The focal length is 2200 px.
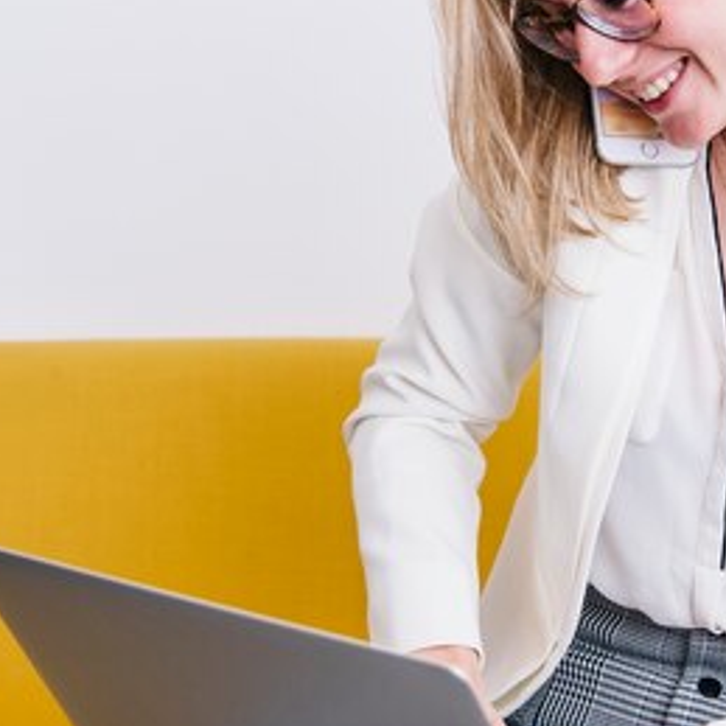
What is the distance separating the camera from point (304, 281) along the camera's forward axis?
2.26 meters

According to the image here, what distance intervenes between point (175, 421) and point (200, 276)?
0.70 ft

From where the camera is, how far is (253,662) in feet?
3.98

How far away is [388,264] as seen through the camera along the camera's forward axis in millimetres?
2253

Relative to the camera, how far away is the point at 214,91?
224cm

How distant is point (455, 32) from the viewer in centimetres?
160

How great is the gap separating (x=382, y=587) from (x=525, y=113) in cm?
37

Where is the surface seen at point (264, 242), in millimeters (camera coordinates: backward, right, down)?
(-2255, -100, -123)

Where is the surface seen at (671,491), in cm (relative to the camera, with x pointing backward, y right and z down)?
(-158, 22, 9)

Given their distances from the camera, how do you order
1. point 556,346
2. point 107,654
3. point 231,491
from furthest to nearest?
point 231,491, point 556,346, point 107,654

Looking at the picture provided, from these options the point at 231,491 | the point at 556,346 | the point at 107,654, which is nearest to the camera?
the point at 107,654

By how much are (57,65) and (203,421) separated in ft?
1.36

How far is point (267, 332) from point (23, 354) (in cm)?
25

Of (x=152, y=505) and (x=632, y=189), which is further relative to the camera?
(x=152, y=505)

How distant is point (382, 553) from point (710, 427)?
0.26 m

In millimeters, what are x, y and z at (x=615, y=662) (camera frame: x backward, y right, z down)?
(-1595, 183, 217)

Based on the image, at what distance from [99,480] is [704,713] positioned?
76cm

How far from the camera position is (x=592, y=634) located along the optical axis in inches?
63.7

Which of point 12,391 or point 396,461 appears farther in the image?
point 12,391

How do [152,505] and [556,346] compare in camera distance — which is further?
[152,505]

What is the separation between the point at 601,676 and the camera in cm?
159

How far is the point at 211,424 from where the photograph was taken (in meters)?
2.10

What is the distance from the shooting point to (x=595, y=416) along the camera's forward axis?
1579 mm
